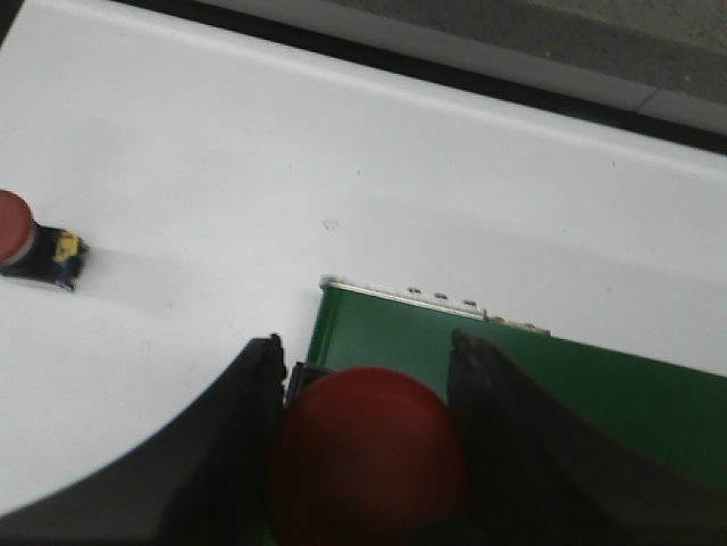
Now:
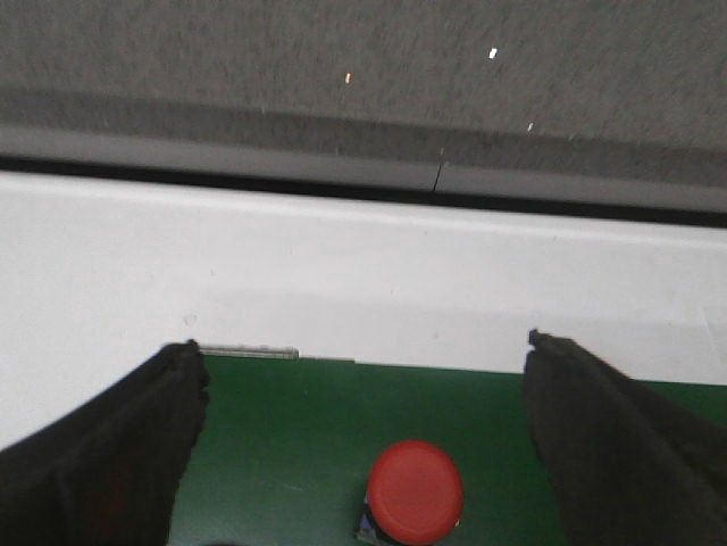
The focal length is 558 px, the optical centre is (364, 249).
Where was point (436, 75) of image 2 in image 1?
out of view
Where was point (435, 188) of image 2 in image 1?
[637, 109]
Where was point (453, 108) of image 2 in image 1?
[724, 27]
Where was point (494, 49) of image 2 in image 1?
out of view
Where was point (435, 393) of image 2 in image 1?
[640, 396]
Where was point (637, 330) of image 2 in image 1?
out of view
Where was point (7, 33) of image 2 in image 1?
out of view
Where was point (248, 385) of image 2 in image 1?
[431, 349]
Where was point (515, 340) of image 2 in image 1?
[697, 319]
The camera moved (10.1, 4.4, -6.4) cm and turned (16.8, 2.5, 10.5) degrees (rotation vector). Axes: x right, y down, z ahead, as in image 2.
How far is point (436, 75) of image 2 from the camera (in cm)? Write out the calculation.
Match in image 1: out of view, so can't triangulate
Depth by eye: about 42.6 cm
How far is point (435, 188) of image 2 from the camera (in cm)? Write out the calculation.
Match in image 1: (637, 109)
Lens distortion: small
Corrected for the turn = (637, 109) rotated by (-16.8, -2.5, -10.5) degrees = (584, 233)
Disparity in x = 584 - 435 = 149 px
Pixels from centre = 584 - 364 = 220 px
Depth = (focal length * move right - pixels from centre * move ahead) / disparity = (558 * 10.1 - 220 * (-6.4)) / 149 = (5635.8 - (-1408)) / 149 = 7043.8 / 149 = 47.3 cm
